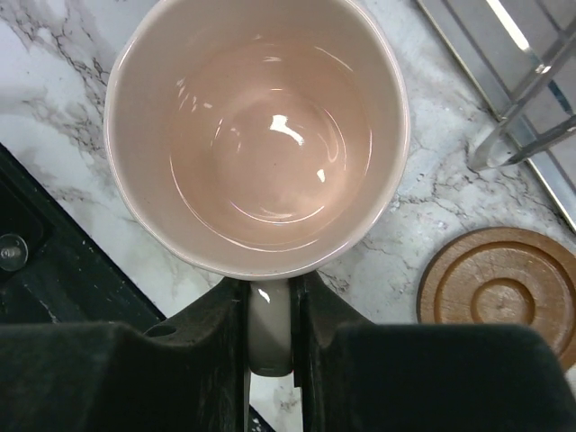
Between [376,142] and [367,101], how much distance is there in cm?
1.4

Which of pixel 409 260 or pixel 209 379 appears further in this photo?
pixel 409 260

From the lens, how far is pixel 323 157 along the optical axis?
0.138 m

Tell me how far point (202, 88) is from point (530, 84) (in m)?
0.225

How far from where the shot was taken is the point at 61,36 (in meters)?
0.276

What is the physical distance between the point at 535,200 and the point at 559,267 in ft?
0.152

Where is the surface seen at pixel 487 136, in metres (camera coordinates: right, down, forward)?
(0.135, -0.056, 0.240)

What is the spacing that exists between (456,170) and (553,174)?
2.31 inches

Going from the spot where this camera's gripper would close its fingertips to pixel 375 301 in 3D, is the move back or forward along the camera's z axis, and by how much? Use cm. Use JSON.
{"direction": "forward", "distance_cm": 10.2}

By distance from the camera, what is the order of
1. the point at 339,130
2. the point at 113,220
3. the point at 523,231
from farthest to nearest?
the point at 113,220 → the point at 523,231 → the point at 339,130

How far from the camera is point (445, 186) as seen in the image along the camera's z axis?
0.244 meters

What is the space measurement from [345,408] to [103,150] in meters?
0.292

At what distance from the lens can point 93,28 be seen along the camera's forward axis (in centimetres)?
27.3

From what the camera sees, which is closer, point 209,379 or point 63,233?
point 209,379

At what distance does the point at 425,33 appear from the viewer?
24.3 centimetres

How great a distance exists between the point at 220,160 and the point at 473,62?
0.201 metres

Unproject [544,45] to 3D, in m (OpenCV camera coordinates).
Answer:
(0.170, -0.115, 0.234)

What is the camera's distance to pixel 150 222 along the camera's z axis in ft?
0.334

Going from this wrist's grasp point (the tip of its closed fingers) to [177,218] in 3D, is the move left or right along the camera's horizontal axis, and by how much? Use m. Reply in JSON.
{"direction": "left", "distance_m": 0.029}

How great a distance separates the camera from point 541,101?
23.4 cm

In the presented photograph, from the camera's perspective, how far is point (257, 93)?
5.33 inches

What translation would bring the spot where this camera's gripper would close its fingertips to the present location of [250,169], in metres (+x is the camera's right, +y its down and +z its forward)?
(-0.008, -0.037, -0.011)

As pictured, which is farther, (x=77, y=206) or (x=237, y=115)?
(x=77, y=206)

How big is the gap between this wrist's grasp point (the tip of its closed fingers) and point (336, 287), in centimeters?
11.7

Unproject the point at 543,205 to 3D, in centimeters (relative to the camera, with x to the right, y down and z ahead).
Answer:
(17.1, -0.8, 23.7)

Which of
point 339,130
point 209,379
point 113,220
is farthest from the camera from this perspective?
point 113,220

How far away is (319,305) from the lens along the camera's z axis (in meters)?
0.090
